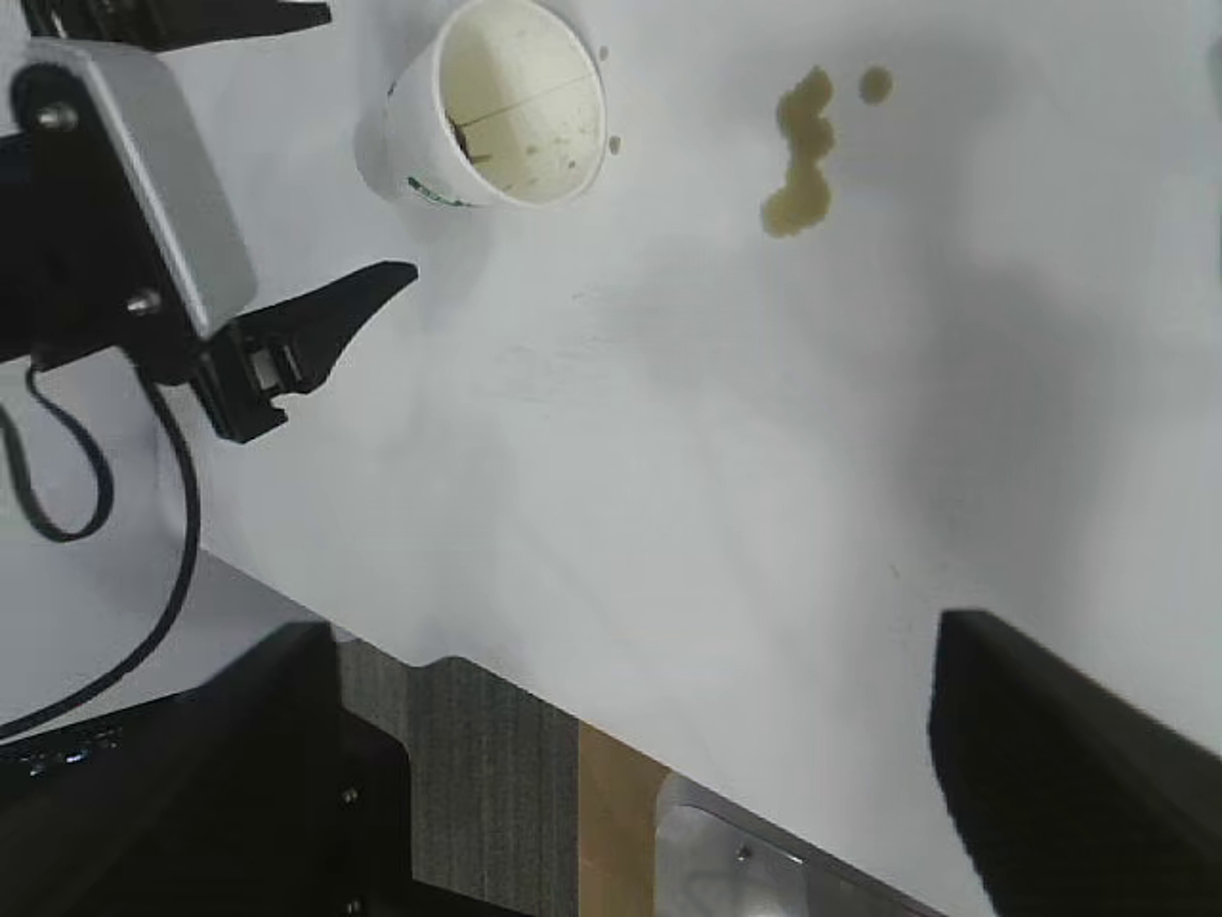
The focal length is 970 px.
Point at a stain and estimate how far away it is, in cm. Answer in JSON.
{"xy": [799, 205], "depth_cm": 37.4}
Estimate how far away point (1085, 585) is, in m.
0.32
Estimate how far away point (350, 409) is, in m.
0.62
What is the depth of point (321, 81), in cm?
59.2
